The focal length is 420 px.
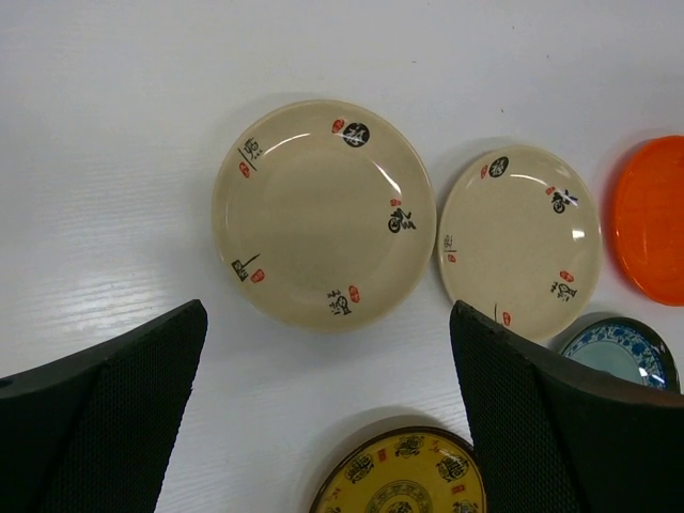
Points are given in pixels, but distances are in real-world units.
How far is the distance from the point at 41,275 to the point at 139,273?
0.173ft

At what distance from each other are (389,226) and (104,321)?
194mm

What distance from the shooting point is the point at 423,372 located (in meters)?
0.31

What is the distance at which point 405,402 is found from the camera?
307mm

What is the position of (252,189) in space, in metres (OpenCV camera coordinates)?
(-0.057, -0.045, 0.270)

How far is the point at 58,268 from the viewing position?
24.3 cm

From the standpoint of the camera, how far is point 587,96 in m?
0.36

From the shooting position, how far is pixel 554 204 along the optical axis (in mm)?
342

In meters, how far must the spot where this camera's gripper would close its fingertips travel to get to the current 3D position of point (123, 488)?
0.08

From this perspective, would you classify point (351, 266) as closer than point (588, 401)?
No

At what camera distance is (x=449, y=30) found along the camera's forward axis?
317 mm

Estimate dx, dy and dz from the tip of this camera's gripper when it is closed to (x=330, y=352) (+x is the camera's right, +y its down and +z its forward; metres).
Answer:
(-0.002, 0.047, 0.141)

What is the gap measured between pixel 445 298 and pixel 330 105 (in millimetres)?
161

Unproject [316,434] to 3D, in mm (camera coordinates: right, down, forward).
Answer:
(-17, 119, 287)

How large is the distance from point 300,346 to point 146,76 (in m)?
0.20

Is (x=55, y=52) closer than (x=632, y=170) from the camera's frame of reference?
Yes

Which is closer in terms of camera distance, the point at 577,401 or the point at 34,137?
the point at 577,401

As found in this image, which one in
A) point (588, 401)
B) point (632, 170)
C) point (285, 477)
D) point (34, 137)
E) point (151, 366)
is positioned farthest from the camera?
point (632, 170)

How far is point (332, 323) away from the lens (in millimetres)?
280

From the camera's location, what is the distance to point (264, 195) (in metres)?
0.27

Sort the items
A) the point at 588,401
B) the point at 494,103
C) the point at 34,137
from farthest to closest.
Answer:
1. the point at 494,103
2. the point at 34,137
3. the point at 588,401

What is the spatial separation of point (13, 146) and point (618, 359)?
469 mm

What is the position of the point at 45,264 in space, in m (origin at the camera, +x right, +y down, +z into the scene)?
(-0.172, 0.002, 0.241)

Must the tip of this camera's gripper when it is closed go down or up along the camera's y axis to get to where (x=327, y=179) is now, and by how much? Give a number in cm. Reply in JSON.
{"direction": "up", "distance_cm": 7.2}

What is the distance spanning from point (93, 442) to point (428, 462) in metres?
0.28

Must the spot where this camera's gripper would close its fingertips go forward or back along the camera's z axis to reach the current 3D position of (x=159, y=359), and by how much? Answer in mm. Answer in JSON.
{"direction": "back", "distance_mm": 39}

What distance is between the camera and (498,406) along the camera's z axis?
0.329ft
